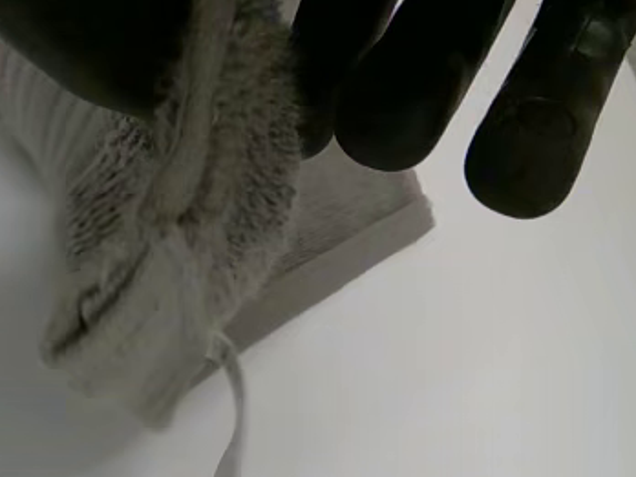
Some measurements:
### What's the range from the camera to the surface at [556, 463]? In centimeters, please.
42 centimeters

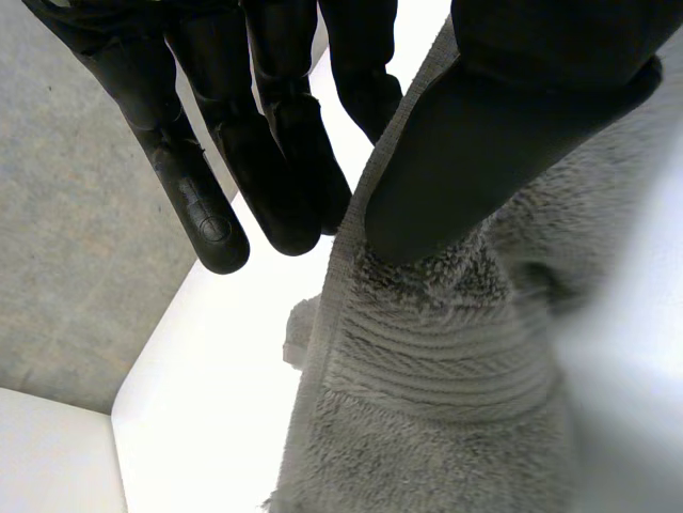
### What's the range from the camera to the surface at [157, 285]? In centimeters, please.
75 centimeters

